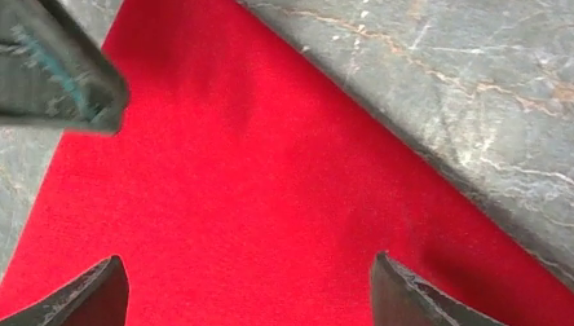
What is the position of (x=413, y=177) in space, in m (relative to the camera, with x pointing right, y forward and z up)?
(0.039, 0.177, -0.005)

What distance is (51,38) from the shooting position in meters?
0.17

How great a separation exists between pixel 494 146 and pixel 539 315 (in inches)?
1.90

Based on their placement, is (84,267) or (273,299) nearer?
(273,299)

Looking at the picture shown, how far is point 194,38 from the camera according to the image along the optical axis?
0.761ft

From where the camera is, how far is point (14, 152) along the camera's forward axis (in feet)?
1.06

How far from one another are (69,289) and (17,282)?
22.6 cm

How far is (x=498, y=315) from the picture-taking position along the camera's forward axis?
0.520 feet

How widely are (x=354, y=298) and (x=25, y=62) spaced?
129mm

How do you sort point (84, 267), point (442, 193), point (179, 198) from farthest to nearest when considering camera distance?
point (84, 267), point (179, 198), point (442, 193)

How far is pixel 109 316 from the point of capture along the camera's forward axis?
0.412 feet

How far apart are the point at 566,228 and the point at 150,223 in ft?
0.54

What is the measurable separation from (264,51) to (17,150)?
0.621 feet

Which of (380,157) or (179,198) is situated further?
(179,198)

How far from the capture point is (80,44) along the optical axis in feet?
0.64

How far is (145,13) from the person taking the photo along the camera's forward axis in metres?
0.25

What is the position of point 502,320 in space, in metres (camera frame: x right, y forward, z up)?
(0.060, 0.158, -0.044)

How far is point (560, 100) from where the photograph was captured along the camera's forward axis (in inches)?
6.15

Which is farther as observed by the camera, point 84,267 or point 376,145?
point 84,267

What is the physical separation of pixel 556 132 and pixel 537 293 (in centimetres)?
4.4

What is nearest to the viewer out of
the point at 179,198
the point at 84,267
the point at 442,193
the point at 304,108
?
the point at 442,193

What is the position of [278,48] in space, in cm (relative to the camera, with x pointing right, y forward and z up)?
(-0.4, 21.0, 4.2)

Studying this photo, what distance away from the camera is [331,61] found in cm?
19.9
